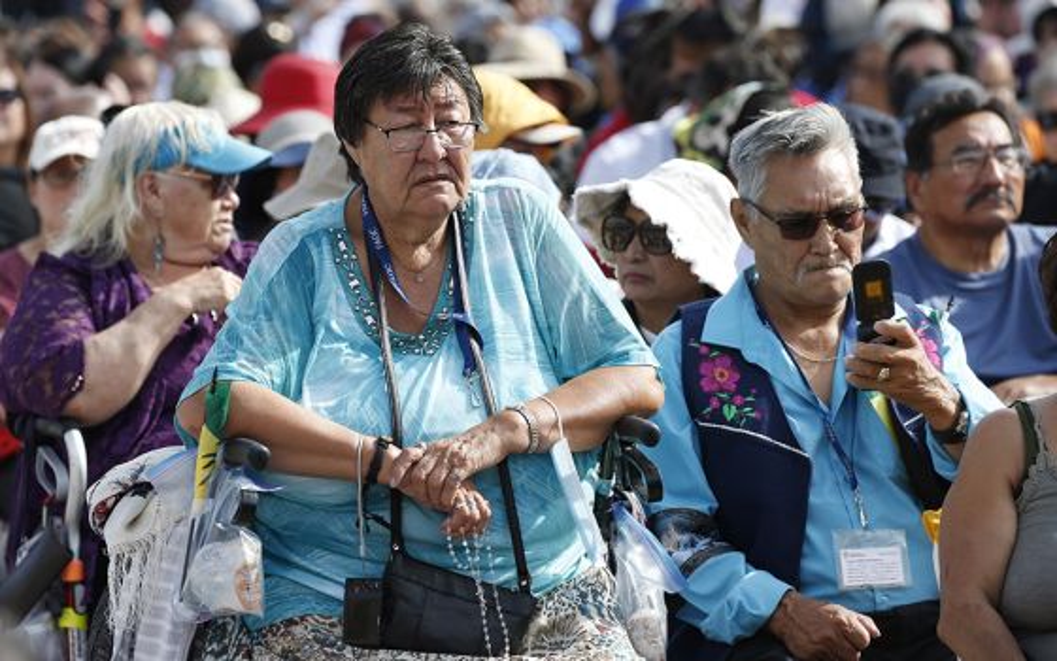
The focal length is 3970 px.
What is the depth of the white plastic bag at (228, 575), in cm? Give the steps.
Endpoints: (221, 522), (221, 616)
Actual size: about 19.8 cm
Size in pixels = 616 - 522 = 94 px
Distance = focal length * actual size / size in pixels = 3970 * 19.8 / 94 = 836.2 cm
